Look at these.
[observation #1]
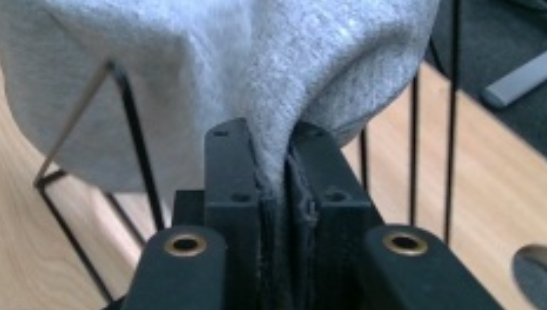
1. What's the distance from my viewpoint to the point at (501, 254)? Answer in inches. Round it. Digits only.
13
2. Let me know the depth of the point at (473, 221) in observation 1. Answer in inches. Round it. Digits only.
14
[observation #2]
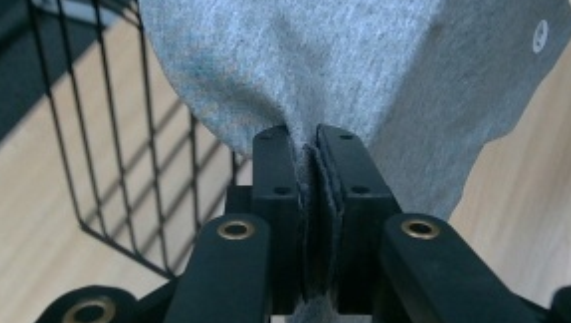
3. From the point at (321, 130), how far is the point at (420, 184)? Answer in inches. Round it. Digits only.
3
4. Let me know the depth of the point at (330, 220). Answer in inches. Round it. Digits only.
3
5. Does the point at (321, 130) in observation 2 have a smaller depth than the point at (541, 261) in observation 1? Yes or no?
yes
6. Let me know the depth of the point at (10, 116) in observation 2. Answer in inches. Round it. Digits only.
55
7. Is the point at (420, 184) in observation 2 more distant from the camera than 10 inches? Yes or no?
no
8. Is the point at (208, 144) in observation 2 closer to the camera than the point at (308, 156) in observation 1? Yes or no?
no
